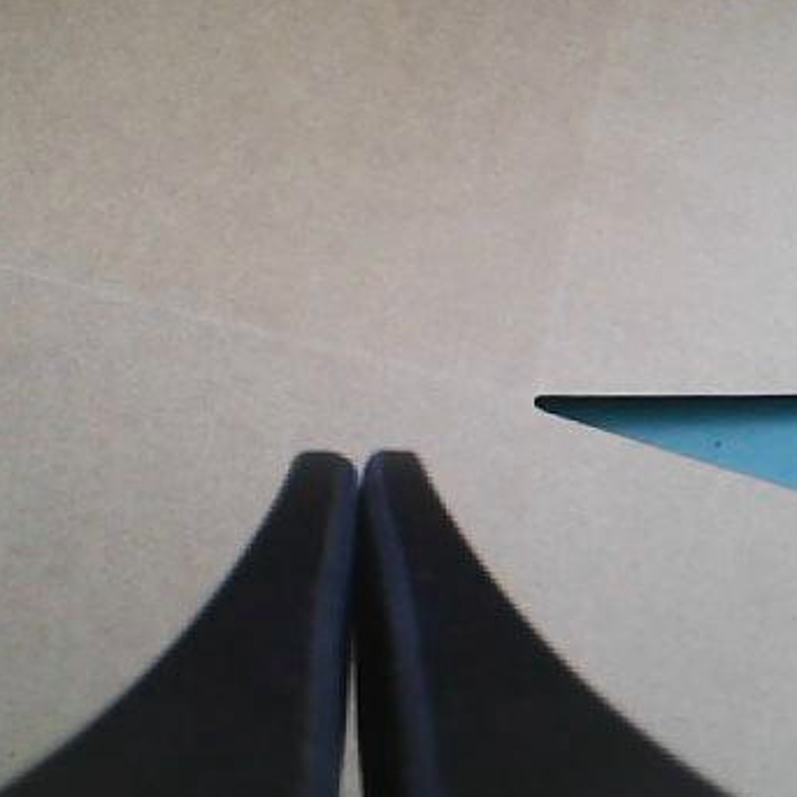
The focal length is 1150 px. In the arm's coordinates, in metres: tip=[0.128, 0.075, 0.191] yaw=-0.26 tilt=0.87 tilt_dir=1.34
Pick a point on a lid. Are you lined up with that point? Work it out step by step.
Lid: pixel (187, 77)
Spot straight below the gripper: (364, 685)
Gap right in the image ~ -0.045 m
Gap up in the image ~ 0.142 m
Image right, in the arm's axes = (cos(yaw), sin(yaw)) = (cos(-0.26), sin(-0.26)) = (0.966, -0.257)
Image up, in the arm's axes = (-sin(yaw), cos(yaw)) = (0.257, 0.966)
Move = gap right * image right + gap up * image up = -0.045 * (0.966, -0.257) + 0.142 * (0.257, 0.966) = (-0.007, 0.149) m
New position = tip + move = (0.128, 0.075) + (-0.007, 0.149) = (0.121, 0.224) m
Length of the move = sqrt((-0.007)**2 + 0.149**2) = 0.149 m
Lined up (within 0.02 m)? 0.149 >= 0.02, so no
